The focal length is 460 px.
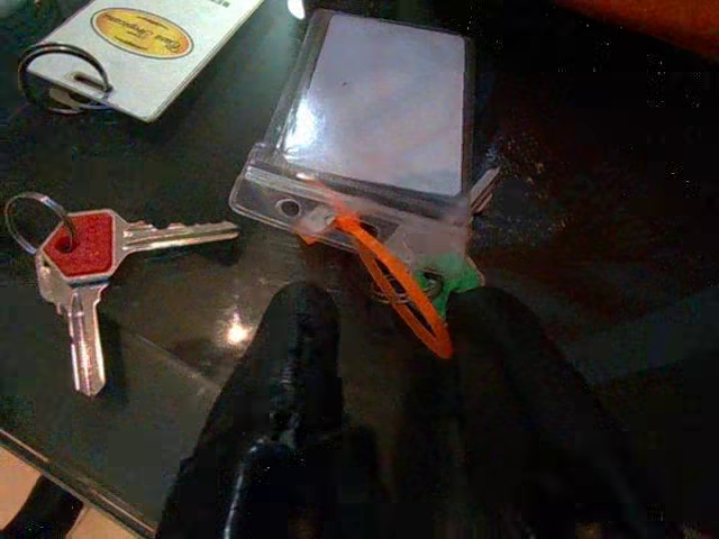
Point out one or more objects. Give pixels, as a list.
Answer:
- clear card holder [376,124]

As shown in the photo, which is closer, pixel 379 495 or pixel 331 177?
pixel 379 495

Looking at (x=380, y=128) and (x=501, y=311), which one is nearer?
(x=501, y=311)

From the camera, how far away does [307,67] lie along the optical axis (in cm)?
14.9

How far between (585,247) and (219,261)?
11.0 centimetres

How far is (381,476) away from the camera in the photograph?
0.096 meters

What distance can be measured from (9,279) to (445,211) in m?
0.118

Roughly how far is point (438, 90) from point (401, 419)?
106mm

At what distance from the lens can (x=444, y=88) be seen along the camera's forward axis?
151 mm

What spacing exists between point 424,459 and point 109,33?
16.0 cm

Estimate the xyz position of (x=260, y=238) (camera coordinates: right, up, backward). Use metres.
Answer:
(-0.029, 0.008, -0.132)

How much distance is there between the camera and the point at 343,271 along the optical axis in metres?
0.130

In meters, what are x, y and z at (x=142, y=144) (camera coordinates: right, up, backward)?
(-0.068, 0.038, -0.141)

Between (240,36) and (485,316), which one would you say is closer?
(485,316)

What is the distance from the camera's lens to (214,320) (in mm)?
120

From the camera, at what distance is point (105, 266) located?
0.117 m

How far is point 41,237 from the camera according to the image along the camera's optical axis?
0.125 m

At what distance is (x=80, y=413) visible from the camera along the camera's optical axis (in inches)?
4.19
